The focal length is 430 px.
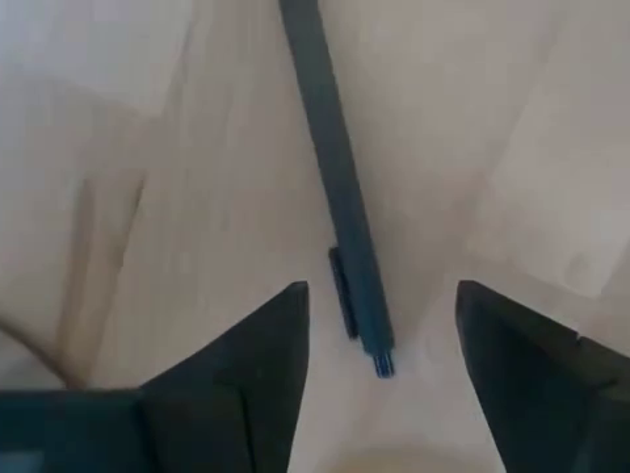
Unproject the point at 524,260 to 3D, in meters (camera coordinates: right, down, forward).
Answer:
(0.058, 0.007, 0.113)

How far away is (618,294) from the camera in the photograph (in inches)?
4.48

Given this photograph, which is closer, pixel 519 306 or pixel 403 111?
pixel 519 306

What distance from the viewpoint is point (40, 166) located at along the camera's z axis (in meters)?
0.12

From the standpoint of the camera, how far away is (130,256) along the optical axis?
120 mm

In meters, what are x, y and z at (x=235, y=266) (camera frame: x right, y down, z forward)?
(-0.022, 0.008, 0.118)

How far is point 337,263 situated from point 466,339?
0.04 meters

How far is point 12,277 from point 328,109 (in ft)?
0.33

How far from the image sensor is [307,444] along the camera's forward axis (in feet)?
0.42

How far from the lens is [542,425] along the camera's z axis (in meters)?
0.07

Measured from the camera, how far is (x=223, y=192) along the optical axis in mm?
114

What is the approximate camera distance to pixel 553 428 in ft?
0.21

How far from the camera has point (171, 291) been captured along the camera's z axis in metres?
0.12

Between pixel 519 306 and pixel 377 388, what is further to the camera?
pixel 377 388

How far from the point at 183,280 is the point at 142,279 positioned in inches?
0.45

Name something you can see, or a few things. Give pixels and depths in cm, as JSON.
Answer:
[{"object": "dark grey pen", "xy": [337, 184], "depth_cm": 10.8}]

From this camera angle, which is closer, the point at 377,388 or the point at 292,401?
the point at 292,401
